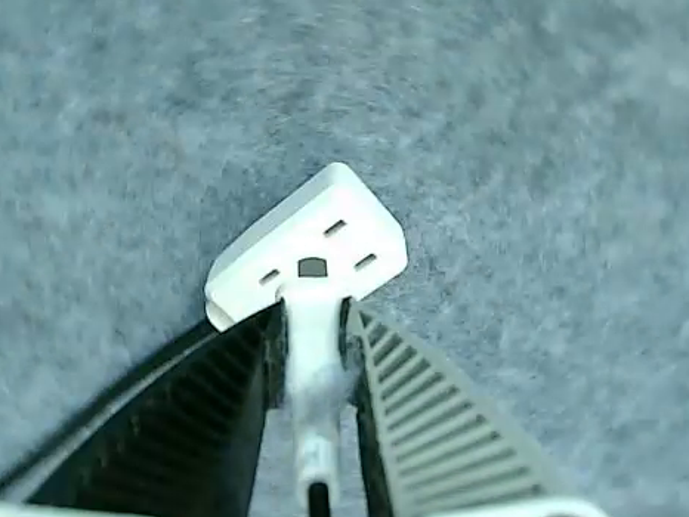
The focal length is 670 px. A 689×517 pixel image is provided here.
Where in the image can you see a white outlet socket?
[309,260]

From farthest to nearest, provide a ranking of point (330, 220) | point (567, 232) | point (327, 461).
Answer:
point (567, 232) > point (330, 220) > point (327, 461)

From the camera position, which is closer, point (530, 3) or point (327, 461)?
point (327, 461)

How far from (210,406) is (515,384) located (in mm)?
135

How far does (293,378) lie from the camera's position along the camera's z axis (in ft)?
0.416

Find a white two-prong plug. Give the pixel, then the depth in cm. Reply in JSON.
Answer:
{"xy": [315, 386], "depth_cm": 12.6}

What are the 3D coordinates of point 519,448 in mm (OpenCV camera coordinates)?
(23, 25, 91)

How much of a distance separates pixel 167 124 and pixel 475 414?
11.5 centimetres

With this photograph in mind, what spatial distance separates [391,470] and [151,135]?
0.390ft

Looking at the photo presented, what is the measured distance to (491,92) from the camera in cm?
17.5

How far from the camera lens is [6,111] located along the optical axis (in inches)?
6.63

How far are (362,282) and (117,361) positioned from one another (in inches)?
3.13

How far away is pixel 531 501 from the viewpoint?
0.265 ft

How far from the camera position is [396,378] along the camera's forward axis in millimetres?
107

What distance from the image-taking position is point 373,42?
16.8 centimetres

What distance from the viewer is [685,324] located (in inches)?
8.16

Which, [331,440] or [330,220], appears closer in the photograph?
[331,440]

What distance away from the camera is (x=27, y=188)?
0.177 metres

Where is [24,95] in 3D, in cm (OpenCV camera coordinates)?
(-8.1, -4.2, 16.7)
